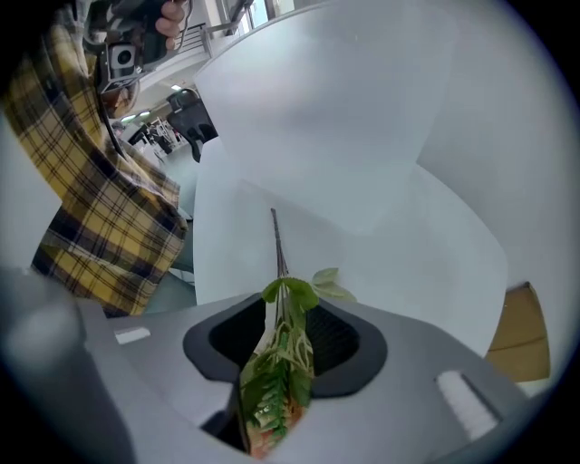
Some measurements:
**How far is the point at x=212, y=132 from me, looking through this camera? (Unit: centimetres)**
It's 109.8 centimetres away.

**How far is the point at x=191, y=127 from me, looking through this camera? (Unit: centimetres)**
It's 99.9 centimetres away.

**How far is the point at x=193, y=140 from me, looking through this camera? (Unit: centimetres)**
It's 109.8 centimetres away.

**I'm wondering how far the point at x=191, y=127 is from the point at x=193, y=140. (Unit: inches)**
It comes to 5.6 inches.

